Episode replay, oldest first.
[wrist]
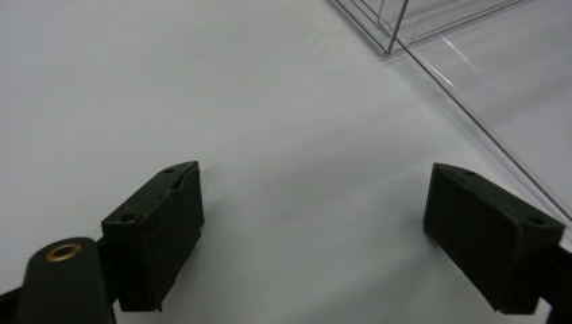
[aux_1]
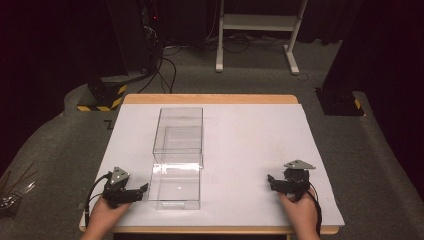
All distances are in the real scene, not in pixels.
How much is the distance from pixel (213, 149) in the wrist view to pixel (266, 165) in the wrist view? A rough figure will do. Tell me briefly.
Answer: Looks like 1 inch.
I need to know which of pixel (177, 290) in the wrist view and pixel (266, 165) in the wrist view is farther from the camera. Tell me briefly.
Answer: The more distant is pixel (266, 165) in the wrist view.
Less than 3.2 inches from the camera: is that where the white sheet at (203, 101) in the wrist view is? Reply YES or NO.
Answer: NO
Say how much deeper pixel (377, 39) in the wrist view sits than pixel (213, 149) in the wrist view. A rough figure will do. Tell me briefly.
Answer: by 1 inch
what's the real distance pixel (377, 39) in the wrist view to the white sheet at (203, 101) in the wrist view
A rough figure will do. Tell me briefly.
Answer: I'd say 4 inches.
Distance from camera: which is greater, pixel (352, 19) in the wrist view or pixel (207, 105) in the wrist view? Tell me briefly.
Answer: Pixel (352, 19) in the wrist view is further away.
